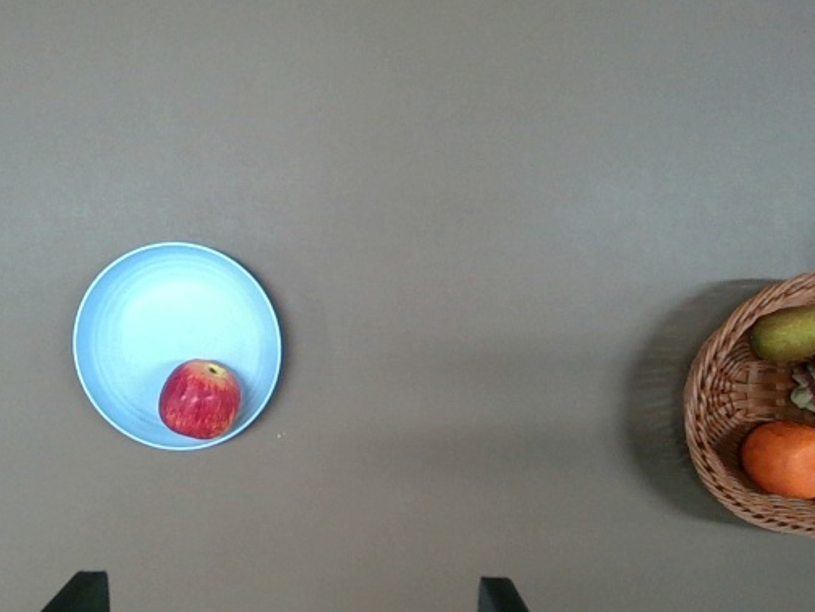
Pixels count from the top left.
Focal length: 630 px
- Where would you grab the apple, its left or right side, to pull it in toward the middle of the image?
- Right.
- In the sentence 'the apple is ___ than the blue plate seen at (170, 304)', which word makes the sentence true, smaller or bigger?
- Smaller.
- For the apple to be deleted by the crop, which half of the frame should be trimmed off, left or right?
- Left.
